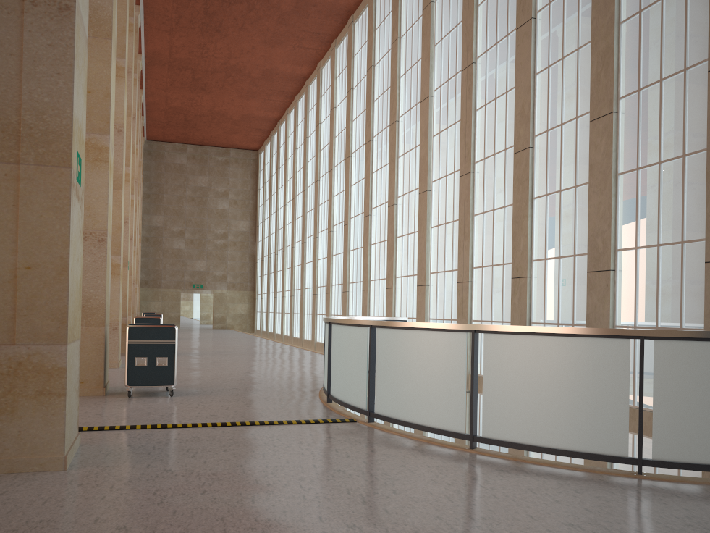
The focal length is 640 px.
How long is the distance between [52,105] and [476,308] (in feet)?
49.1

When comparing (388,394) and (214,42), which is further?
(214,42)

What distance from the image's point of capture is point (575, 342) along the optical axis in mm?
8081

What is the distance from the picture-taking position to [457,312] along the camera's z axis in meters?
21.1

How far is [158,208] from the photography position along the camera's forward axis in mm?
59803

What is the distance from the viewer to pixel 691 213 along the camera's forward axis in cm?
1236

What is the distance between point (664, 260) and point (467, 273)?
8.11 m

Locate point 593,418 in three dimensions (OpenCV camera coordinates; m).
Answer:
(2.96, 1.89, 7.89)

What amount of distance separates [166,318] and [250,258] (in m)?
9.67

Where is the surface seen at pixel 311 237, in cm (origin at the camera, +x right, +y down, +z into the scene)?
(-280, -182, 4140)

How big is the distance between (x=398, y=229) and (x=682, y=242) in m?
15.1

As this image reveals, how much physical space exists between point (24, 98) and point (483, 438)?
7.13m

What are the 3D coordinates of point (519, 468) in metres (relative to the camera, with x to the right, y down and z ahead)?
(2.05, 2.52, 7.87)

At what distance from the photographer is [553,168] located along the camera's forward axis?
1670cm

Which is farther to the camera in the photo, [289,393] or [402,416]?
[289,393]

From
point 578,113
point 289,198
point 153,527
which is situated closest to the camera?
point 153,527

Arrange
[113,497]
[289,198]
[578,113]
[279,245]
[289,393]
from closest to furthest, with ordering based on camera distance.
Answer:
[113,497] → [289,393] → [578,113] → [289,198] → [279,245]

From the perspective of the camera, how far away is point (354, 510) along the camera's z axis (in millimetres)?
6034

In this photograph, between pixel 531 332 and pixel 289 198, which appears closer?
pixel 531 332

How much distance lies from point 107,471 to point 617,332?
248 inches

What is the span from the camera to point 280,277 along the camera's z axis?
50.7 metres

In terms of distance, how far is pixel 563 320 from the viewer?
15.9 meters

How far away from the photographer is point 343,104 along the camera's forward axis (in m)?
35.5
